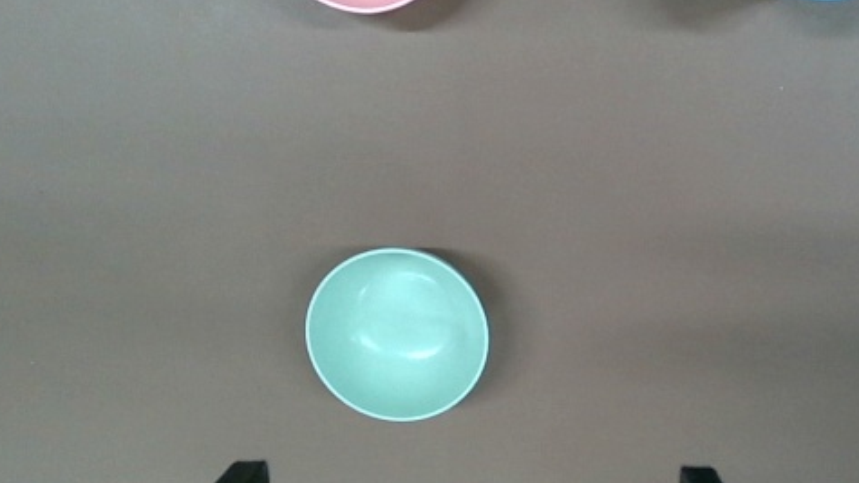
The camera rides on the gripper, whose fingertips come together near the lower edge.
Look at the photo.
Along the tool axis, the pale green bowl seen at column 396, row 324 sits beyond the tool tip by 40 centimeters.
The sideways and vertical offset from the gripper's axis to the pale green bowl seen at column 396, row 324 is 9 centimeters left and 6 centimeters down.
